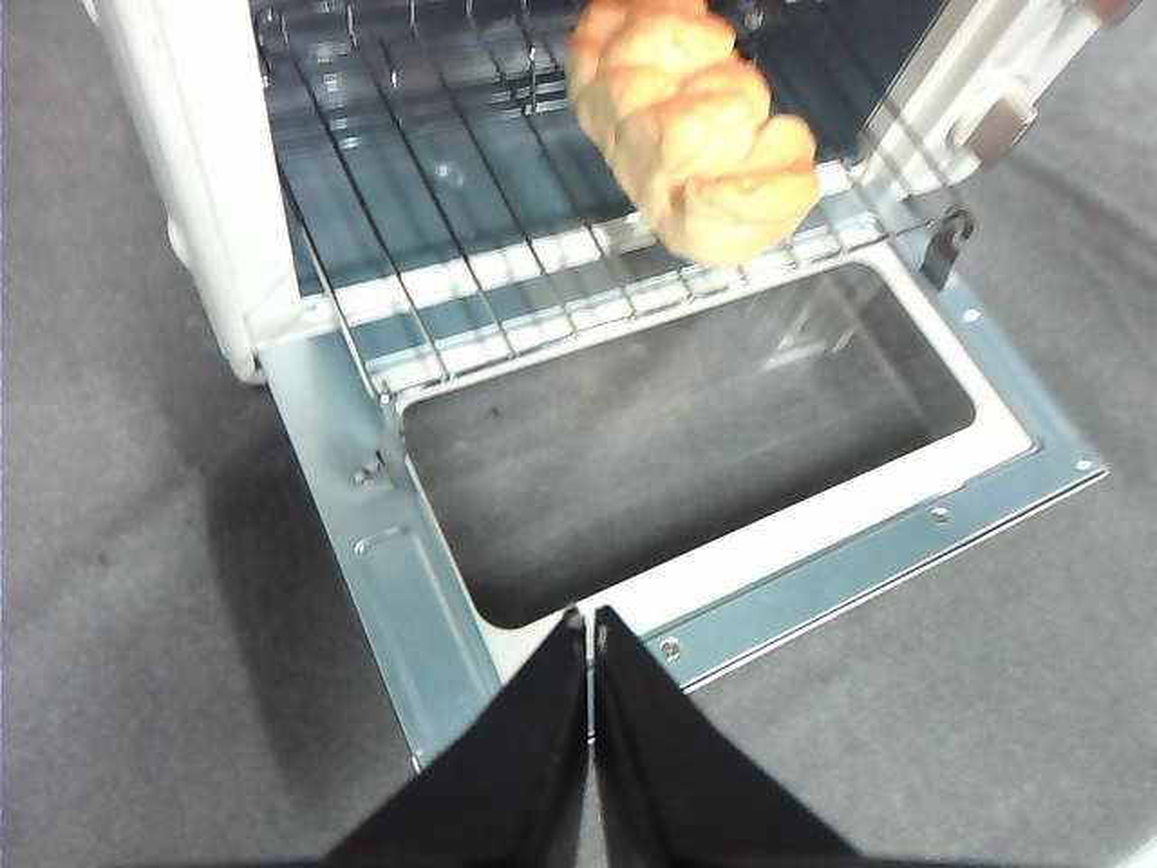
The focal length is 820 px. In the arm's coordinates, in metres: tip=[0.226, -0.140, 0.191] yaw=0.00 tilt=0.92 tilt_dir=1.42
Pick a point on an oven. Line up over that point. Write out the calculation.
Oven: pixel (545, 415)
Spot straight below the gripper: (500, 775)
Gap right in the image ≈ 0.010 m
Gap up in the image ≈ 0.138 m
Image right, in the arm's axes = (cos(yaw), sin(yaw)) = (cos(0.00), sin(0.00)) = (1.000, 0.000)
Image up, in the arm's axes = (-sin(yaw), cos(yaw)) = (0.000, 1.000)
Move = gap right * image right + gap up * image up = 0.010 * (1.000, 0.000) + 0.138 * (0.000, 1.000) = (0.010, 0.138) m
New position = tip + move = (0.226, -0.140) + (0.010, 0.138) = (0.236, -0.002) m
Length of the move = sqrt(0.010^2 + 0.138^2) = 0.138 m
Already lined up (within 0.02 m)? 0.138 >= 0.02, so no
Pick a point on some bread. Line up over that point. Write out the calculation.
Bread: pixel (716, 172)
Spot straight below the gripper: (500, 775)
Gap right in the image ≈ 0.051 m
Gap up in the image ≈ 0.164 m
Image right, in the arm's axes = (cos(yaw), sin(yaw)) = (cos(0.00), sin(0.00)) = (1.000, 0.000)
Image up, in the arm's axes = (-sin(yaw), cos(yaw)) = (0.000, 1.000)
Move = gap right * image right + gap up * image up = 0.051 * (1.000, 0.000) + 0.164 * (0.000, 1.000) = (0.051, 0.164) m
New position = tip + move = (0.226, -0.140) + (0.051, 0.164) = (0.277, 0.024) m
Length of the move = sqrt(0.051^2 + 0.164^2) = 0.172 m
Already lined up (within 0.02 m)? 0.172 >= 0.02, so no
